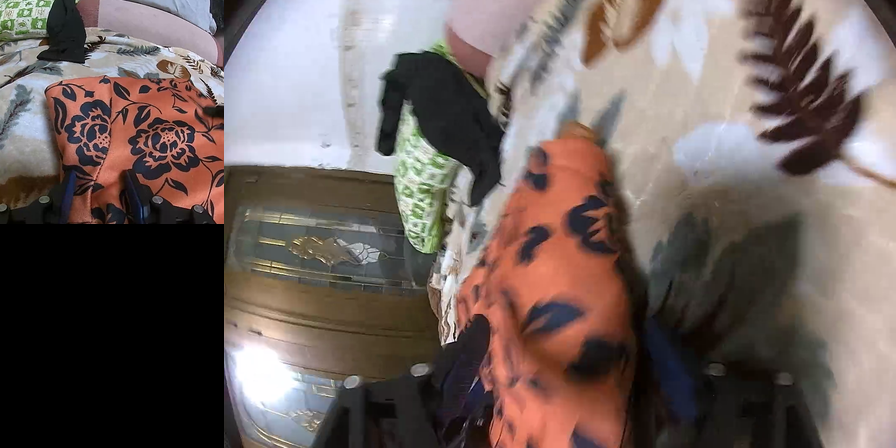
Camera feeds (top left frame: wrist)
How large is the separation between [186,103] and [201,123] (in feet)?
0.11

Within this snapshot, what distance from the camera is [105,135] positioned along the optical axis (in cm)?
12.3

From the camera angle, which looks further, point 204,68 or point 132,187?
point 204,68

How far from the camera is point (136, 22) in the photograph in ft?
1.61

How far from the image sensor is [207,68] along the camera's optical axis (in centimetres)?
53.8

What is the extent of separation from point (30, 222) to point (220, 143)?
0.20 metres

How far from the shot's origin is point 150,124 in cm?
14.3

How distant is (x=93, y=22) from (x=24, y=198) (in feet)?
1.84

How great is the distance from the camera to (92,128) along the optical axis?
4.91 inches

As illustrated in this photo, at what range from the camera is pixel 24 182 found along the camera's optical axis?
10.5cm

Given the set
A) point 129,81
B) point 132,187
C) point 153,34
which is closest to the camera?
point 132,187

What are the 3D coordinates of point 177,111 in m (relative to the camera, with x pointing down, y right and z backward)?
(-0.004, 0.080, -0.165)

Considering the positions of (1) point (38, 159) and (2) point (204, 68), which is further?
(2) point (204, 68)

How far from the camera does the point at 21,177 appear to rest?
4.24 inches

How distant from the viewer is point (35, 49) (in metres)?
0.33

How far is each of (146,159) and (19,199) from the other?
0.12m

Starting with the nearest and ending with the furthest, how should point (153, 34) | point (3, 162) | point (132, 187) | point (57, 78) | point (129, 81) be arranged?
point (132, 187) → point (3, 162) → point (129, 81) → point (57, 78) → point (153, 34)

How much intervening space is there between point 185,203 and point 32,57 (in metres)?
0.40

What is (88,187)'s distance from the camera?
94mm

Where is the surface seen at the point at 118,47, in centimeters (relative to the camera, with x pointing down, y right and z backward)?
(-20.7, 2.4, -43.0)

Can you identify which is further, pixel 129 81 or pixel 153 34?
pixel 153 34

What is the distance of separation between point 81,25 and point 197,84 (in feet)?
1.30

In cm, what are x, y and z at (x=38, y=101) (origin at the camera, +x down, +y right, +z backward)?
(-1.7, -9.5, -17.3)
